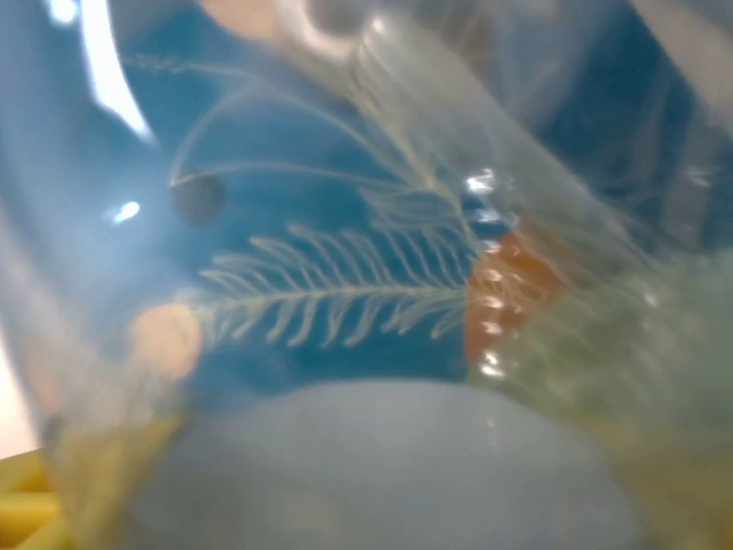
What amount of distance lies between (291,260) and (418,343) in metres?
0.10

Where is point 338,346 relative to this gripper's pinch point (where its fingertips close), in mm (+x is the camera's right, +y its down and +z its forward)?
(-18, 13, 203)

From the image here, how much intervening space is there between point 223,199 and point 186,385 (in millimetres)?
119

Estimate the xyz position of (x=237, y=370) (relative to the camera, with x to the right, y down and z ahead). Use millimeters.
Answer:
(-80, 60, 284)

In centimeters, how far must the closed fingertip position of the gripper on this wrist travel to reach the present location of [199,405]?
21.5

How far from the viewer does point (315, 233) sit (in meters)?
0.30

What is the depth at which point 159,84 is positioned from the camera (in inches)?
11.36

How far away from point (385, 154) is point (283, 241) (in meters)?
0.09

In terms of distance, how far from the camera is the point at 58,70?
10.88 inches

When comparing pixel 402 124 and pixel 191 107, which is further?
pixel 402 124

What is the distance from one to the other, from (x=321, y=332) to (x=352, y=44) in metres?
0.20

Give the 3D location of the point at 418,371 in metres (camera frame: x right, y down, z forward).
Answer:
(0.037, 0.066, 0.305)

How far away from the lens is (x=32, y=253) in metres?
0.27

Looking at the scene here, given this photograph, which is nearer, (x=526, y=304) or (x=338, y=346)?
(x=338, y=346)

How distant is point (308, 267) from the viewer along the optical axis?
0.974 ft

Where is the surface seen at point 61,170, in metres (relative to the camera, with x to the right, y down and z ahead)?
(-0.187, -0.065, 0.275)

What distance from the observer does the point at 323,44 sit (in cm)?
30.6

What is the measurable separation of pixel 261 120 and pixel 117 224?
113 millimetres

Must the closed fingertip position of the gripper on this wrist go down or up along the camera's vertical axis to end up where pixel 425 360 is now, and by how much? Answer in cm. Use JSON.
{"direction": "down", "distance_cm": 2.5}

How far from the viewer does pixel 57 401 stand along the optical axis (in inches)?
10.46

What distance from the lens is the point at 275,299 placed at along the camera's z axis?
0.29 metres

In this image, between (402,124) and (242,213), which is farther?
(402,124)

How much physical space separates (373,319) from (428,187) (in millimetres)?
100

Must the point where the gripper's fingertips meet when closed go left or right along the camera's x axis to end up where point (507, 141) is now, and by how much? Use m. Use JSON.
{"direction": "right", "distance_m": 0.093}

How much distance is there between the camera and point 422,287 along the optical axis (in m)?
0.31
